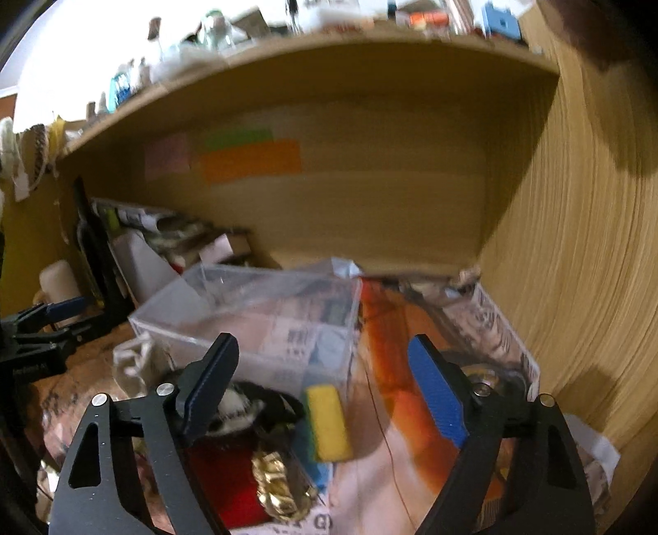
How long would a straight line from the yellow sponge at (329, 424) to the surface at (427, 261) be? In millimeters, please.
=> 352
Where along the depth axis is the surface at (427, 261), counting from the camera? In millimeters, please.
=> 433
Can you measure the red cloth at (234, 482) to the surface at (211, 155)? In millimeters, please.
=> 504
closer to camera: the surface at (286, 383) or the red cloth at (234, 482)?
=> red cloth at (234, 482)
